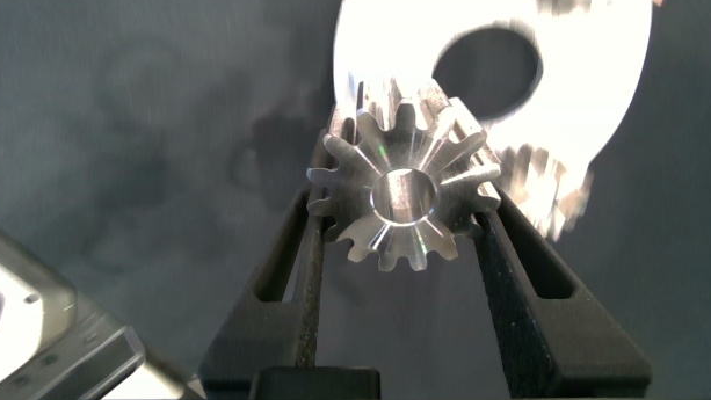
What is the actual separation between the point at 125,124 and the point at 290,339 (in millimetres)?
173

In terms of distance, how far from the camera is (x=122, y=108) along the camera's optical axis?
0.188m

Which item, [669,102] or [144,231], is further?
[144,231]

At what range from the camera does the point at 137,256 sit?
228mm

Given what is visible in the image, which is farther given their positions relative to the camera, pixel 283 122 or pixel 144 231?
pixel 144 231

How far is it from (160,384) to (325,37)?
0.336 metres

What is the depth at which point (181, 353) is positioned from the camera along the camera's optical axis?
266 millimetres

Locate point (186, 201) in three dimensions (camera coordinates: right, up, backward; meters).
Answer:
(-0.094, -0.001, -0.211)

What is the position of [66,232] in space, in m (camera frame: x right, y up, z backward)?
(-0.169, -0.019, -0.221)

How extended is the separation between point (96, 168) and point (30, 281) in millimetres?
174

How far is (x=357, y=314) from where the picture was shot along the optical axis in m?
0.246

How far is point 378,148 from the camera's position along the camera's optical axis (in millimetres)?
91

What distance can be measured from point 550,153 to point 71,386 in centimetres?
42.3

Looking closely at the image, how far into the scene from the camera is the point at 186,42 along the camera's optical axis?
0.567 feet

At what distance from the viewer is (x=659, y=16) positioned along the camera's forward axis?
6.39 inches

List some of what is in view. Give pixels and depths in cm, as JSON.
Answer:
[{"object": "plate", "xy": [594, 64], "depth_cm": 16.7}, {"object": "larger gear", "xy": [404, 198], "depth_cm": 9.8}]

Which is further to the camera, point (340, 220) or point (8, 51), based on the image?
point (8, 51)

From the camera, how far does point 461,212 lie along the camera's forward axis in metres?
0.098
